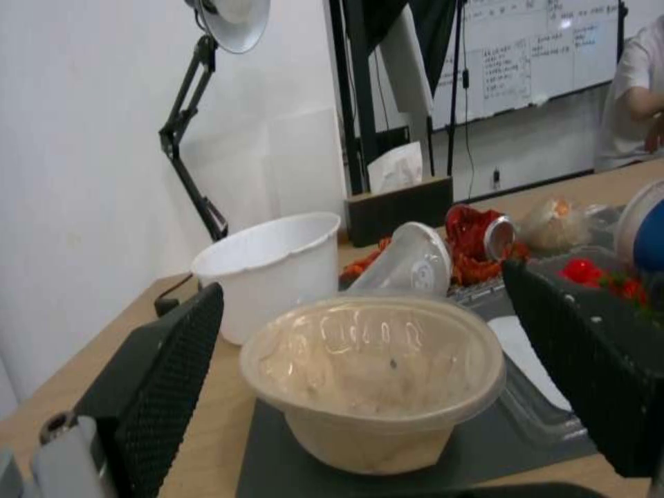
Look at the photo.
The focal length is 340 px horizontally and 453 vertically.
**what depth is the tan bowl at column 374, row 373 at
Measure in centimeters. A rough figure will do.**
Roughly 30 centimetres.

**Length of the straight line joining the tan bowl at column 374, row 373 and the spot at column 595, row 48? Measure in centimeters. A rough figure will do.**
Estimated: 315 centimetres.

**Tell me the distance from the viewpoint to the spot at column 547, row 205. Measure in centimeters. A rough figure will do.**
That's 52 centimetres.

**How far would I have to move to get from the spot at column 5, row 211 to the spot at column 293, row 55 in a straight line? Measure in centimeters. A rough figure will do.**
Best guess: 72 centimetres.

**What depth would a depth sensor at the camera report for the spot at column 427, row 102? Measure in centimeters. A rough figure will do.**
125 centimetres.

